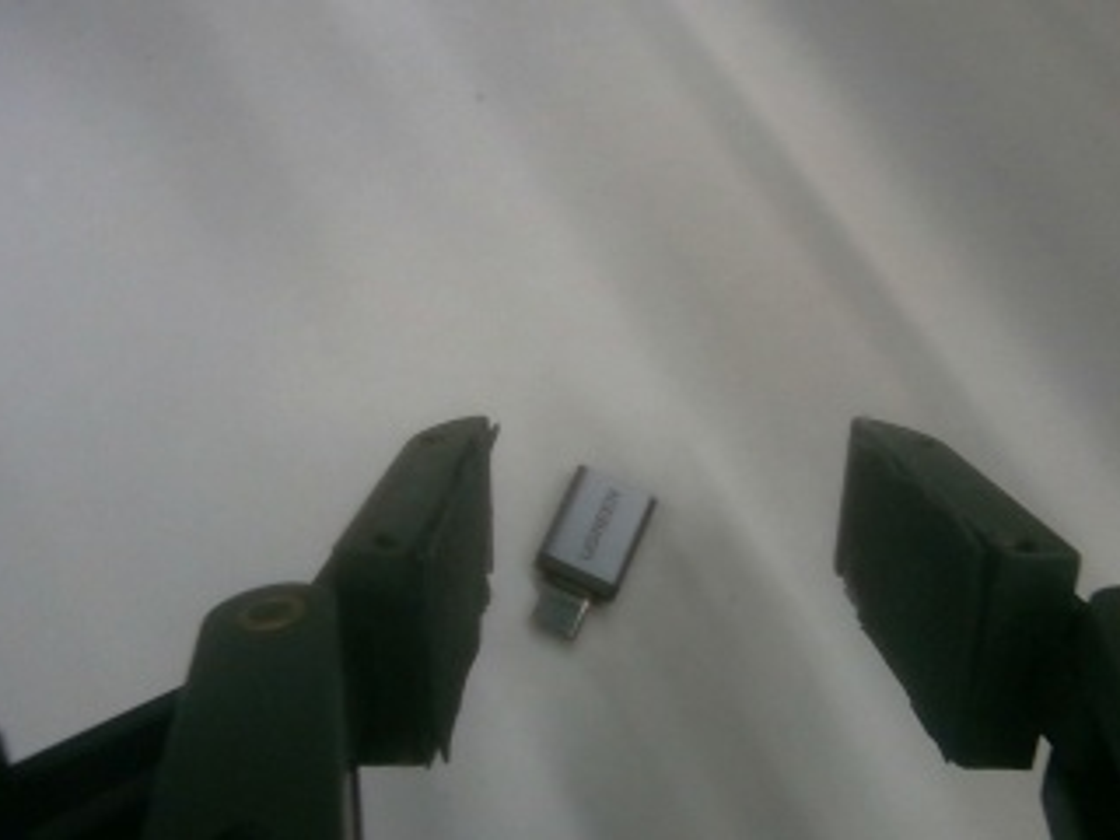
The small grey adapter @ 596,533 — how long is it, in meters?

0.027m

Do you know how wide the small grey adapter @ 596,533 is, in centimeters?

1.3cm

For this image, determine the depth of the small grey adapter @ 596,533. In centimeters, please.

12.6cm

